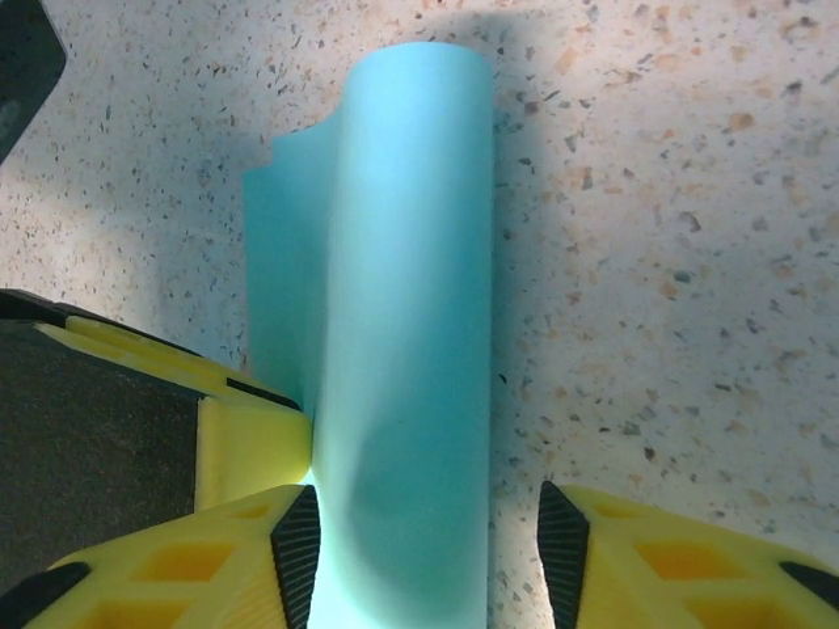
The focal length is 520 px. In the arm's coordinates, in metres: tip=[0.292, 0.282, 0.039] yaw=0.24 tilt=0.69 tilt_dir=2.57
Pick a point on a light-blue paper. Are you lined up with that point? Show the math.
Light-blue paper: pixel (369, 212)
Going straight down, the gripper lands at: (457, 492)
Offset right in the image ≈ -0.015 m
Offset up in the image ≈ 0.056 m
Image right, in the arm's axes = (cos(yaw), sin(yaw)) = (cos(0.24), sin(0.24)) = (0.971, 0.238)
Image up, in the arm's axes = (-sin(yaw), cos(yaw)) = (-0.238, 0.971)
Move = offset right · image right + offset up · image up = -0.015 · (0.971, 0.238) + 0.056 · (-0.238, 0.971) = (-0.028, 0.051) m
Target = tip + move = (0.292, 0.282) + (-0.028, 0.051) = (0.264, 0.333) m
Length of the move = √((-0.028)² + 0.051²) = 0.058 m
Lined up (within 0.02 m)? 0.058 ≥ 0.02, so no
